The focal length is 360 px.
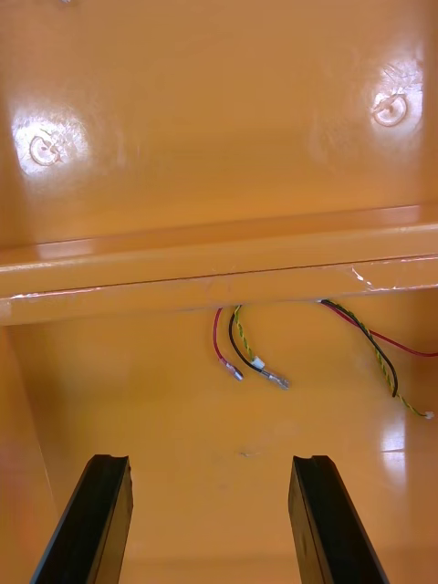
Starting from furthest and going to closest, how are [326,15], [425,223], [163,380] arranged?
[163,380]
[326,15]
[425,223]

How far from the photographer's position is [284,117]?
0.21 m

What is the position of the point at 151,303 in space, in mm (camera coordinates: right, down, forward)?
(-29, 6, 173)

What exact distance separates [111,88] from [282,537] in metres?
0.34

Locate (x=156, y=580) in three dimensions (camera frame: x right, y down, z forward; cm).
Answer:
(-4.6, 24.2, 29.8)

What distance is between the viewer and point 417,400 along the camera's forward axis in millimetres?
250

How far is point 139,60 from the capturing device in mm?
205

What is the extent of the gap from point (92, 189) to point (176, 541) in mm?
276

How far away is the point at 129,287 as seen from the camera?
0.562ft

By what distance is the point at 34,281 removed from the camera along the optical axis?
173 mm

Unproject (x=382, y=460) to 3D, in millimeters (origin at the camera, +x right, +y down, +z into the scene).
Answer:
(126, 124, 262)

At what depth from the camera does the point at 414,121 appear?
0.683 ft

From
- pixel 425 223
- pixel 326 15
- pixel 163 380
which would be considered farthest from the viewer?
pixel 163 380

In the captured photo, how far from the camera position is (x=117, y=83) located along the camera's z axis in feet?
0.68

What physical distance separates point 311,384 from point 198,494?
4.86 inches

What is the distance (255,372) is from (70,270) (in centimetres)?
14.1

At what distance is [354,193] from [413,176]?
0.119ft

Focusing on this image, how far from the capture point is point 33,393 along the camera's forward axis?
0.852 ft

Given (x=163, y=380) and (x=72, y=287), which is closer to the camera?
(x=72, y=287)

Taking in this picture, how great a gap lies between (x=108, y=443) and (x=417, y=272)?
9.24 inches

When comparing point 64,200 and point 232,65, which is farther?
point 64,200

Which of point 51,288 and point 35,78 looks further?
point 35,78

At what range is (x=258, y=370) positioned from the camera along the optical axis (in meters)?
0.25
